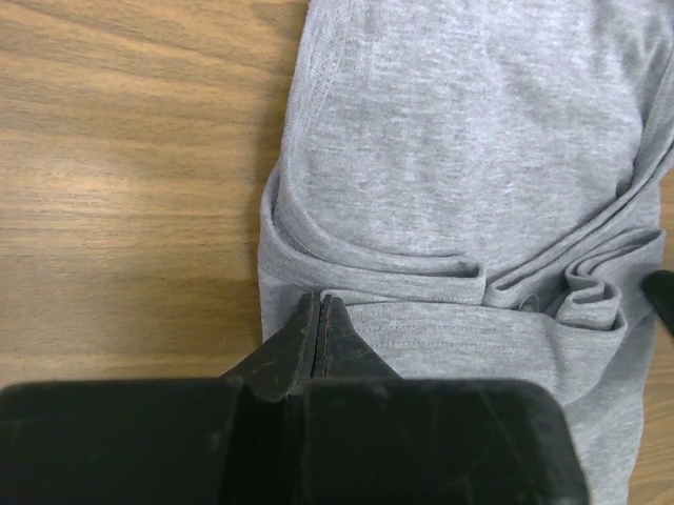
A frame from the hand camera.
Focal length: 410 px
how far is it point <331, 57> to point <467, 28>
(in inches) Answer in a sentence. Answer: It's about 2.3 inches.
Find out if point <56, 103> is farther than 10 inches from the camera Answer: No.
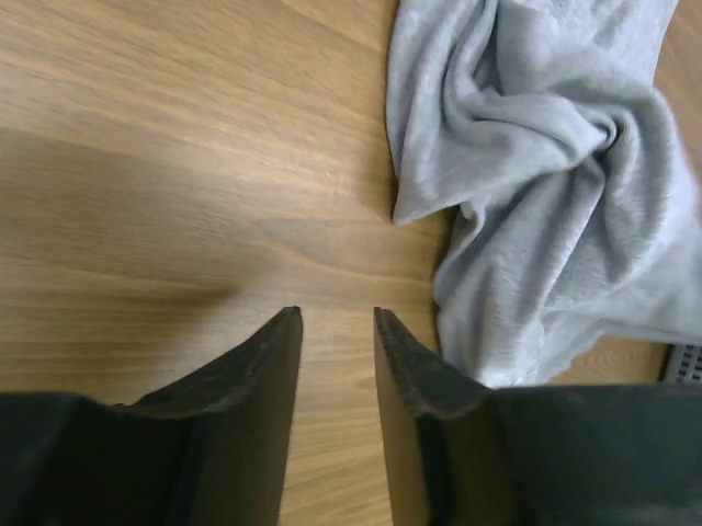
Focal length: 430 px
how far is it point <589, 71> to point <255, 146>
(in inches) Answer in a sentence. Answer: It's about 6.1 inches.
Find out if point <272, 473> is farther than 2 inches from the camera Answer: Yes.
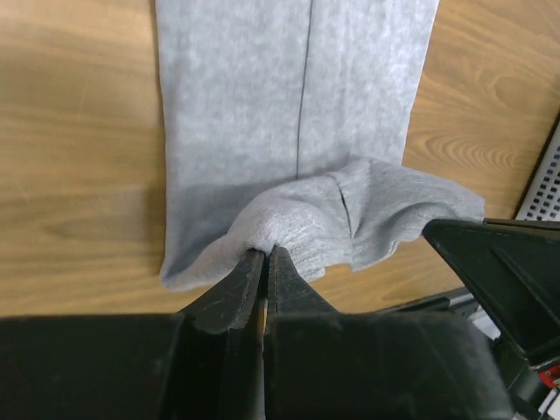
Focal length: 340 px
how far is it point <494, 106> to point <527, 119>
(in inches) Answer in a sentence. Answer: It's about 3.6 inches.
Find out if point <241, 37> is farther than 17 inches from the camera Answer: No.
